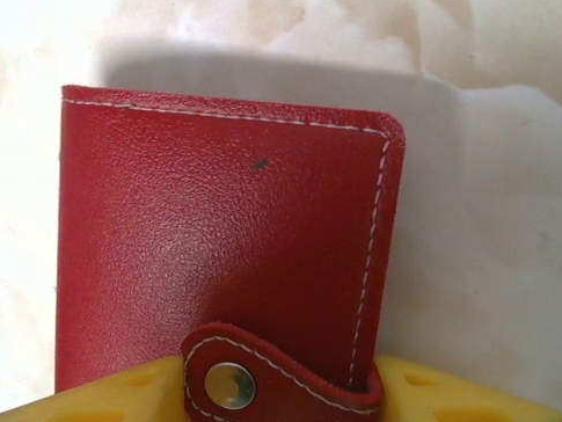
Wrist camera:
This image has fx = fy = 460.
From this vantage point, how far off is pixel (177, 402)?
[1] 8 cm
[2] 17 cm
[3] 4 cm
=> 1
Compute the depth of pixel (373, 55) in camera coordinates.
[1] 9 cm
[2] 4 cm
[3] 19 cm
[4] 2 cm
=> 1
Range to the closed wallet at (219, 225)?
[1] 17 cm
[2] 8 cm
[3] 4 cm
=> 2
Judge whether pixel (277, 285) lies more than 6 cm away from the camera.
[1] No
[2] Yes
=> 2
